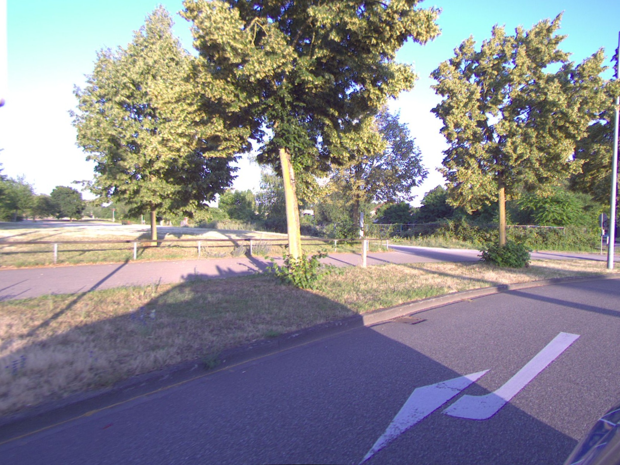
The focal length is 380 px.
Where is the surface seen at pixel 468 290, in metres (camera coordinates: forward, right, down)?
(8.93, 3.63, 1.27)

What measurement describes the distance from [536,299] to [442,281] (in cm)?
233

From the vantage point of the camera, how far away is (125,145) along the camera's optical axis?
49.7 ft

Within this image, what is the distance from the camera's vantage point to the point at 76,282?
830 centimetres

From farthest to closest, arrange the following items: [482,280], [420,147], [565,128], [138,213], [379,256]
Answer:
1. [420,147]
2. [379,256]
3. [138,213]
4. [565,128]
5. [482,280]

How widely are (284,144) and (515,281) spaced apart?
7.14m

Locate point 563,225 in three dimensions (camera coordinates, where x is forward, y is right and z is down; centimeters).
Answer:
(3203, 2076, -59)

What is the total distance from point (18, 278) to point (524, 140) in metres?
14.6

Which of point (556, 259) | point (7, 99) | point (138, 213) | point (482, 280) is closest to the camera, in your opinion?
point (7, 99)

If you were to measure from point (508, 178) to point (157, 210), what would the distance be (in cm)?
1336

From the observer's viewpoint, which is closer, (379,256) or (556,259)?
(379,256)

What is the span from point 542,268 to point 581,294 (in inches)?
203

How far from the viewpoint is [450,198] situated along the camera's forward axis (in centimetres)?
1325

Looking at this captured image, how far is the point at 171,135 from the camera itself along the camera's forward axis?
7.44 meters

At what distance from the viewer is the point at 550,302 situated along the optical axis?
8.09m

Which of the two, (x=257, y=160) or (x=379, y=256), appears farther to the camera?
(x=379, y=256)

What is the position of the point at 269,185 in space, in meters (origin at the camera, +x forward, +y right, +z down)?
(8.62, -0.91, -1.03)

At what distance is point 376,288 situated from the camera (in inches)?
348

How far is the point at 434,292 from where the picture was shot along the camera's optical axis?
27.1ft

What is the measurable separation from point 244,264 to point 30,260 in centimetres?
586

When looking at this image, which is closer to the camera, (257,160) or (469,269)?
(257,160)

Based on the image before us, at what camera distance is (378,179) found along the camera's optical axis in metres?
20.0

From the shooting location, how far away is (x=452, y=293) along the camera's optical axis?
8454mm
